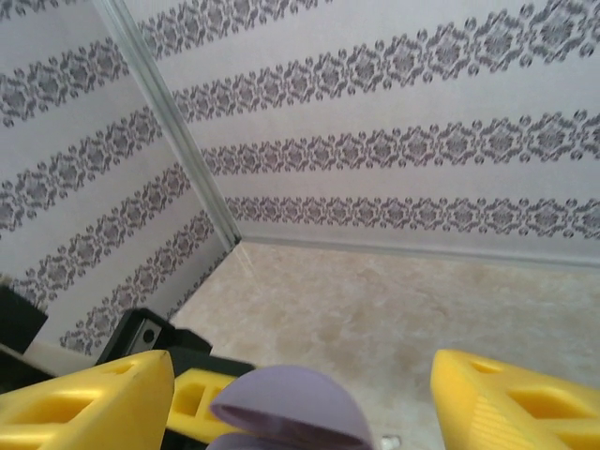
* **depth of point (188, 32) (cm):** 66.4
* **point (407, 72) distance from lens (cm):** 52.9
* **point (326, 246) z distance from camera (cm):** 81.5
